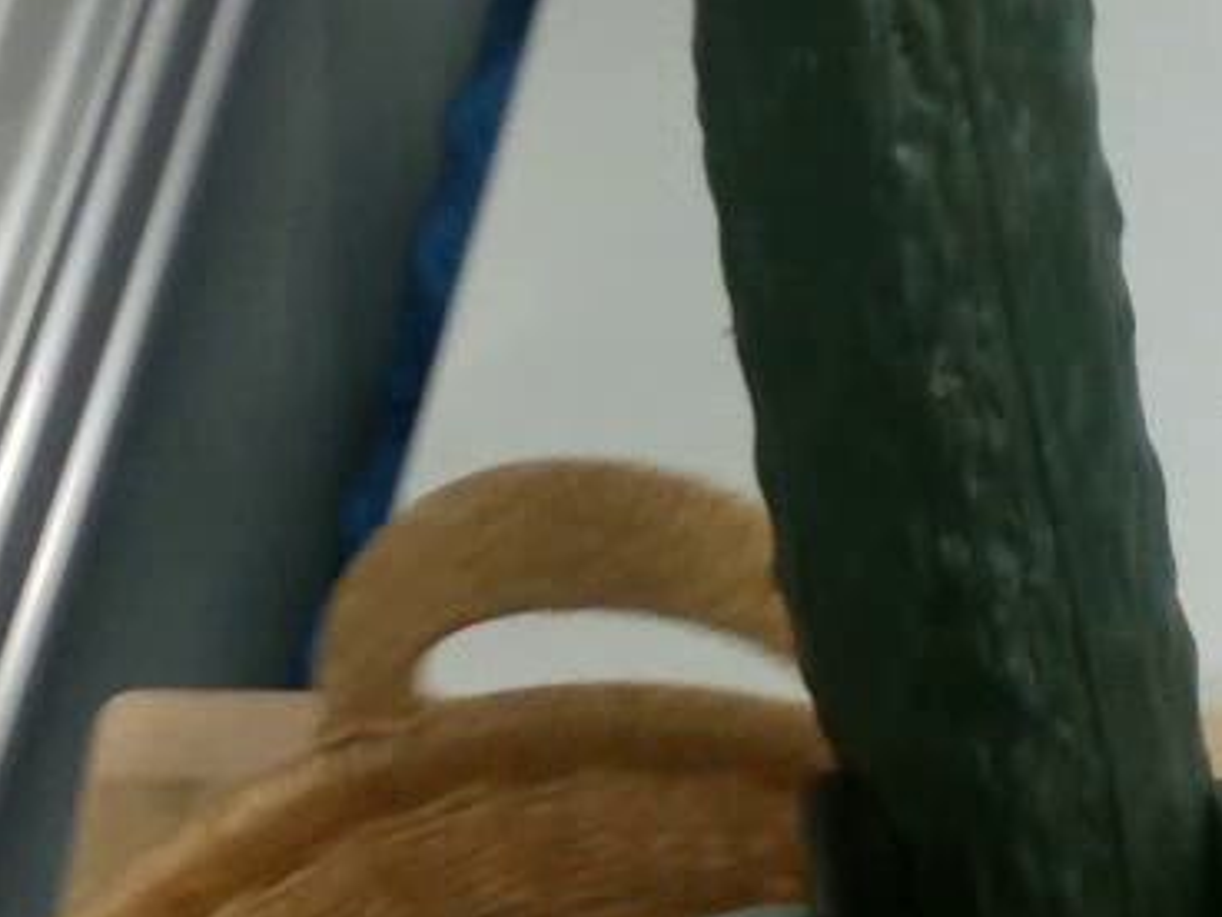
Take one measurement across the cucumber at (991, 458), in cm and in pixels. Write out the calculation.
True span: about 3.0 cm
Edge pixels: (765, 495), (1145, 434)
Apparent span = sqrt((1145 - 765)^2 + (495 - 434)^2) = 385 px
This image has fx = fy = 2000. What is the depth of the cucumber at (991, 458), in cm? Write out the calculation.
Depth = focal length * true span / apparent span = 2000 * 3.0 / 385 = 15.6 cm
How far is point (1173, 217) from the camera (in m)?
0.458
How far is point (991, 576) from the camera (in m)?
0.151
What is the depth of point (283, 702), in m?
0.428
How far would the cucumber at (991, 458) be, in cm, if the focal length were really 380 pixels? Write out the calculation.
Depth = focal length * true span / apparent span = 380 * 3.0 / 385 = 3.0 cm
